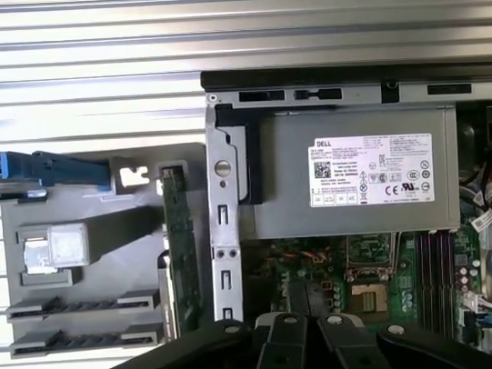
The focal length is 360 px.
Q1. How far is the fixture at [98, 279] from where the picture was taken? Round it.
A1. 37 centimetres

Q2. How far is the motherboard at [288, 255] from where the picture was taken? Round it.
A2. 36 centimetres

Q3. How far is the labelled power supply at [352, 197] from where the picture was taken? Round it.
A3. 22 centimetres

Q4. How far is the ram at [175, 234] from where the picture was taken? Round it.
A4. 31 centimetres

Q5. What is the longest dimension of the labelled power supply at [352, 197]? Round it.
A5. 12 centimetres

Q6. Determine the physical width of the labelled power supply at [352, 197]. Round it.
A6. 8 centimetres

